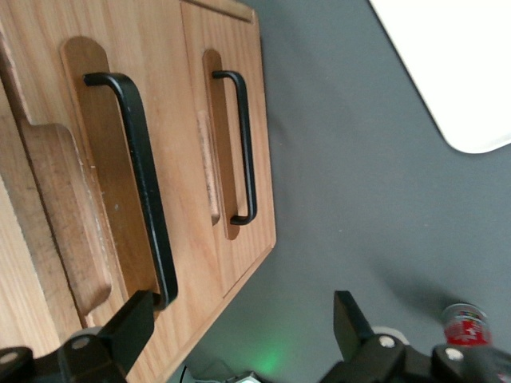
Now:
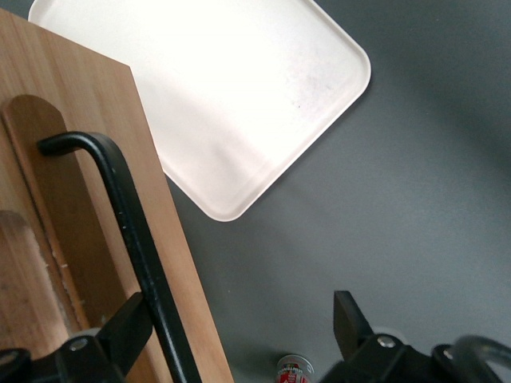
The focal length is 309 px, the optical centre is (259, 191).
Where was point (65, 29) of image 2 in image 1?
out of view
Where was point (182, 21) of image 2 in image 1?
out of view
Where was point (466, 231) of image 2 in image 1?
out of view
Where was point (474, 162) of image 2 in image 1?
out of view
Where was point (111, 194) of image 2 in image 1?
moved
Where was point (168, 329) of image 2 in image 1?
moved
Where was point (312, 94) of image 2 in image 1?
out of view
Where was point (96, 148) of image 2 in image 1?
moved
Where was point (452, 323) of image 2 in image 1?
out of view
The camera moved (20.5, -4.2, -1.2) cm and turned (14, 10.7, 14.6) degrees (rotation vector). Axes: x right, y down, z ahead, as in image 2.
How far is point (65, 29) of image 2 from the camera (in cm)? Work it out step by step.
Same point in image 1: out of view, so can't triangulate
Depth by eye ≈ 40.4 cm
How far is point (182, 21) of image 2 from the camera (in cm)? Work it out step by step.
Same point in image 1: out of view, so can't triangulate
Depth by eye ≈ 37.1 cm
